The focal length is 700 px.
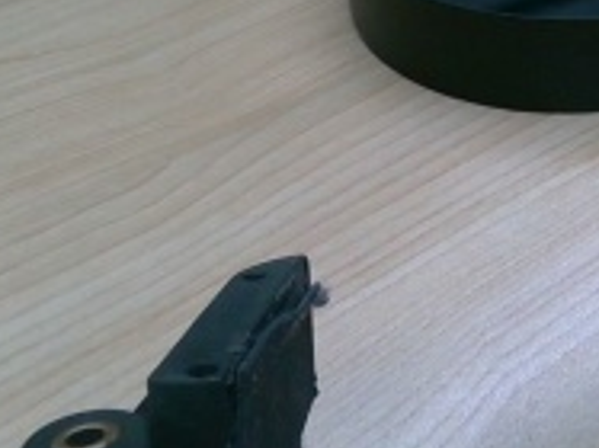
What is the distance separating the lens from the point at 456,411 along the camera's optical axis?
14.0 centimetres

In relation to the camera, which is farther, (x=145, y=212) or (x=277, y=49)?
(x=277, y=49)

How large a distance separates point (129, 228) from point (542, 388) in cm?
11.7

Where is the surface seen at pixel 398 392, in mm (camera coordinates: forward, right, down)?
(146, 21, 36)

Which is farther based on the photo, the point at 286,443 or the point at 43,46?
the point at 43,46

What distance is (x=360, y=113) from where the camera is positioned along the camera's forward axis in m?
0.21

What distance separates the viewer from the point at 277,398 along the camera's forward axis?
8.5 cm

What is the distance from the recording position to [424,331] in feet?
0.51

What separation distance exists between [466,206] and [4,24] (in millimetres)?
200

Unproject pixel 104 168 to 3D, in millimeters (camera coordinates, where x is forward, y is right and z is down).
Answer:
(218, -55, -16)

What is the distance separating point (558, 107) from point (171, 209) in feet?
0.37

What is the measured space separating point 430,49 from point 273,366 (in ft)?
0.48

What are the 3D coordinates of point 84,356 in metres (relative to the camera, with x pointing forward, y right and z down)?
(0.170, -0.048, 0.031)

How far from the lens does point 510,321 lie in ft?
0.50

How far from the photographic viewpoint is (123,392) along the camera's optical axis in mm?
161

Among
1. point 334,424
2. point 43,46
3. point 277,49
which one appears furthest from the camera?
point 43,46

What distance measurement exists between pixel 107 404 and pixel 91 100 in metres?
0.12

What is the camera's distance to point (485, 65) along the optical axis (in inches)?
7.73

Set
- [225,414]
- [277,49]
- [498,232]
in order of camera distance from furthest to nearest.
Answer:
[277,49] → [498,232] → [225,414]

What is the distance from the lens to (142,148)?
0.726ft

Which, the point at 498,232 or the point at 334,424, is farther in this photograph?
the point at 498,232

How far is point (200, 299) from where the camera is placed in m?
0.17

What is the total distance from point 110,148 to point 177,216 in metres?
0.04
